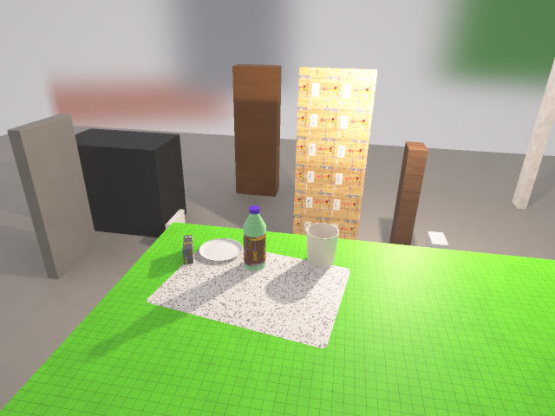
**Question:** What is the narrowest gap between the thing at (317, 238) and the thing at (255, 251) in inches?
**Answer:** 5

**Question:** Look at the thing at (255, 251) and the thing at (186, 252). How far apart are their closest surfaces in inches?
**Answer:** 6

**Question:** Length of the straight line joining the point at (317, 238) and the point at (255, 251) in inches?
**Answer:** 7

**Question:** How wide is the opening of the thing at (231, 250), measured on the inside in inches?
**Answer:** 5

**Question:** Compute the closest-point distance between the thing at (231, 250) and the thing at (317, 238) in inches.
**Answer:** 8

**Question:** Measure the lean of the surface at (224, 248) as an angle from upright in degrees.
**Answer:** 90

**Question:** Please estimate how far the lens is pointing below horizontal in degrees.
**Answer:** 25

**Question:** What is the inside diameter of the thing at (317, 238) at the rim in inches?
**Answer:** 4

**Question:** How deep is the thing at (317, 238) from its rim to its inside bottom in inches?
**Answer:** 4

